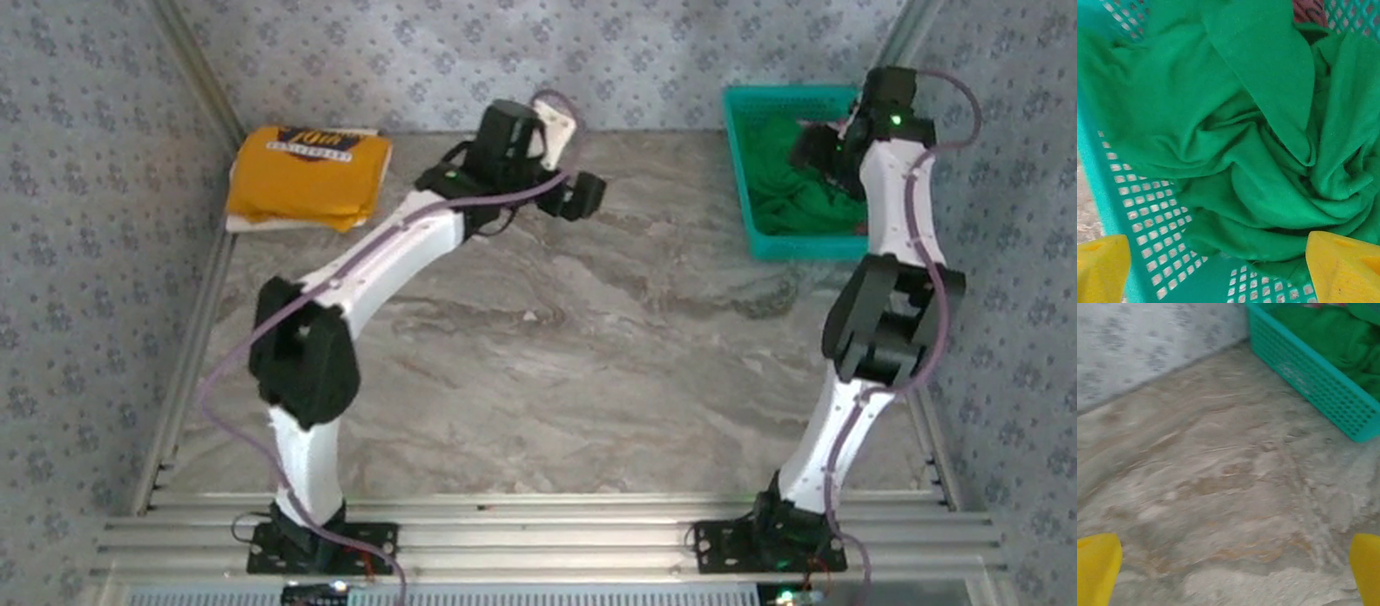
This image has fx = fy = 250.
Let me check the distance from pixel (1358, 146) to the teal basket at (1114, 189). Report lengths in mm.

174

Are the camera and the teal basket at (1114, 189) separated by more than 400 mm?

No.

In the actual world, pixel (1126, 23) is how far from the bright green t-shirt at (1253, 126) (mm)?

198

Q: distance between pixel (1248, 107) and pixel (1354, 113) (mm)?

66

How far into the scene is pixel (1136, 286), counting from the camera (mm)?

170

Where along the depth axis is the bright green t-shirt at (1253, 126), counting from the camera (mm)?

170

